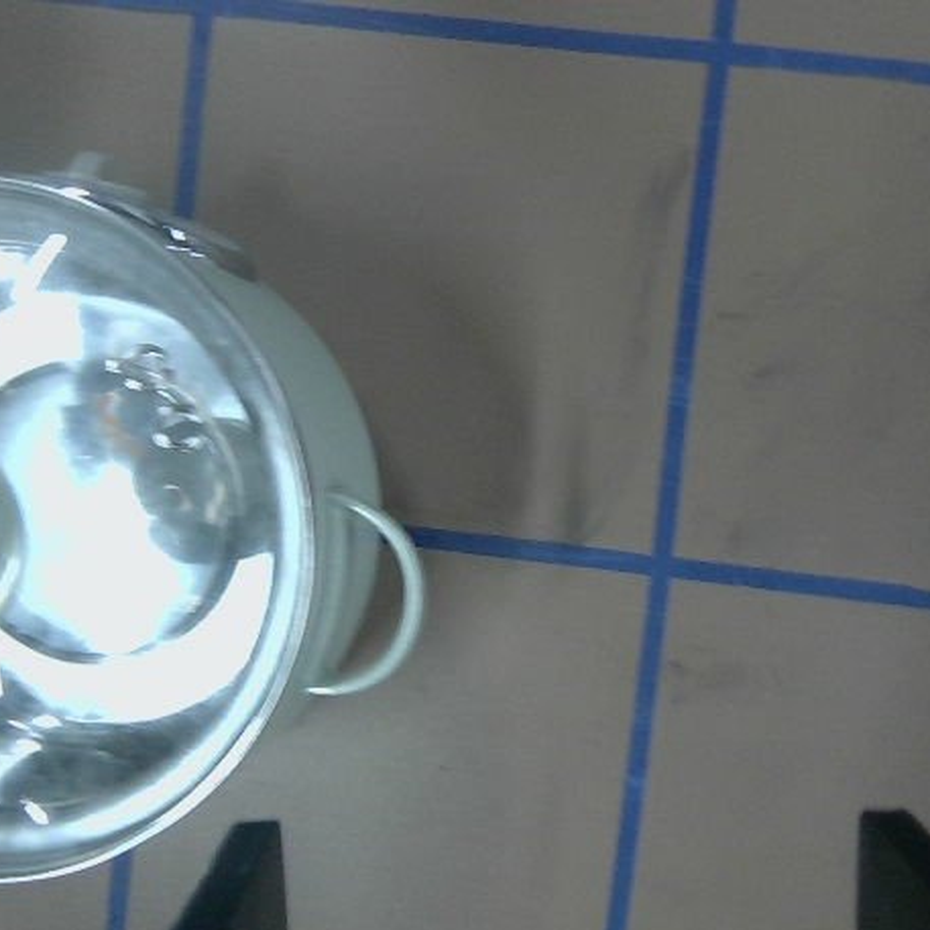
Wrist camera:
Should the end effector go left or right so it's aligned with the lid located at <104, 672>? left
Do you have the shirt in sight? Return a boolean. false
